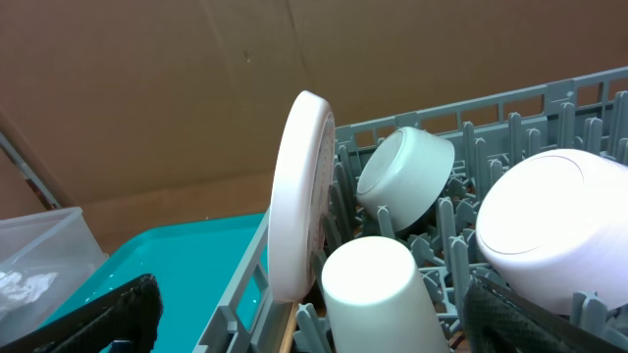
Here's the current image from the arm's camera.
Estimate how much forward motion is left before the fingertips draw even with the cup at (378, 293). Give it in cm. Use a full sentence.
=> The forward distance from the fingertips along the tool axis to the cup at (378, 293) is 5.6 cm.
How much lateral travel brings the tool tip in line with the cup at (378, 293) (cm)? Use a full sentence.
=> The off-center distance of the cup at (378, 293) from the gripper centerline is 3.5 cm right.
